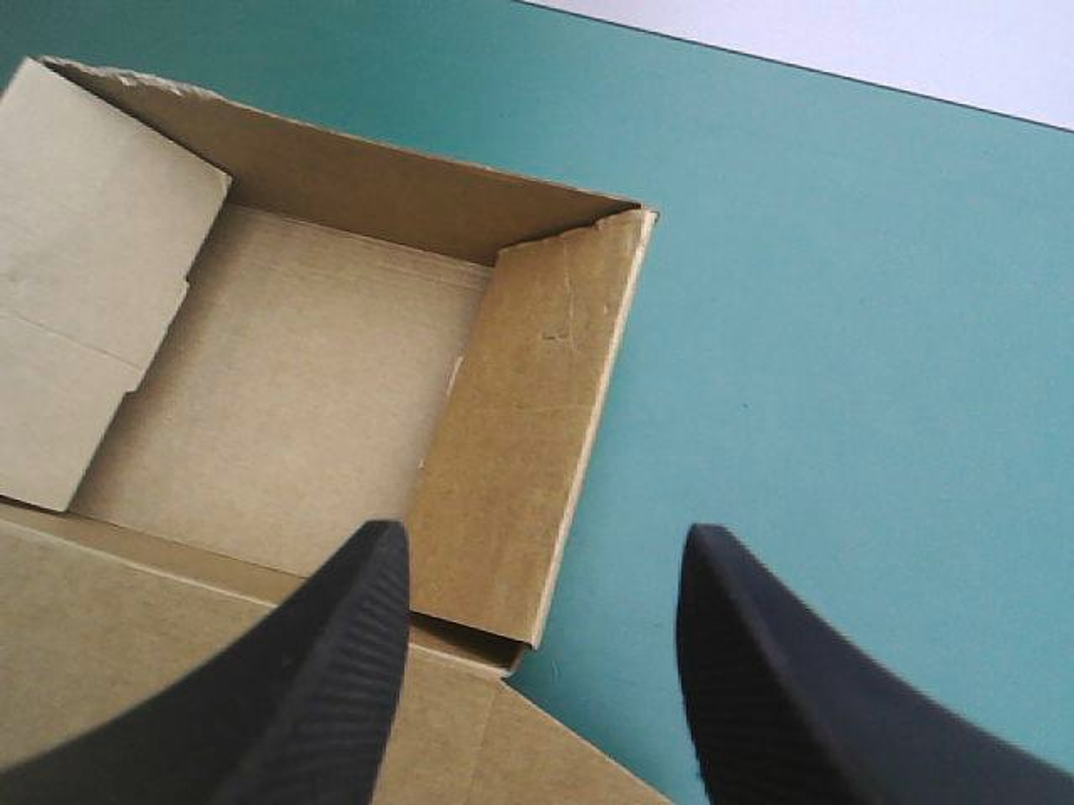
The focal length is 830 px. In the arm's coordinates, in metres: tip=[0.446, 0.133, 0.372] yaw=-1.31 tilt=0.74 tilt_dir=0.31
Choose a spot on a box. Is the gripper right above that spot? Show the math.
Box: pixel (286, 334)
Going straight down, the gripper lands at: (557, 660)
Error right in the image ≈ -0.143 m
Error up in the image ≈ 0.156 m
Image right, in the arm's axes = (cos(yaw), sin(yaw)) = (cos(-1.31), sin(-1.31)) = (0.258, -0.966)
Image up, in the arm's axes = (-sin(yaw), cos(yaw)) = (0.966, 0.258)
Move = error right * image right + error up * image up = -0.143 * (0.258, -0.966) + 0.156 * (0.966, 0.258) = (0.114, 0.178) m
Target = tip + move = (0.446, 0.133) + (0.114, 0.178) = (0.560, 0.311) m
Length of the move = sqrt(0.114^2 + 0.178^2) = 0.211 m
Lined up (within 0.02 m)? 0.211 >= 0.02, so no
